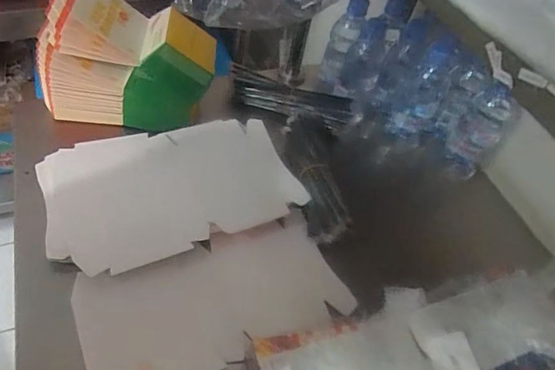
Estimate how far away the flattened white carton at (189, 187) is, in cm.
66.6
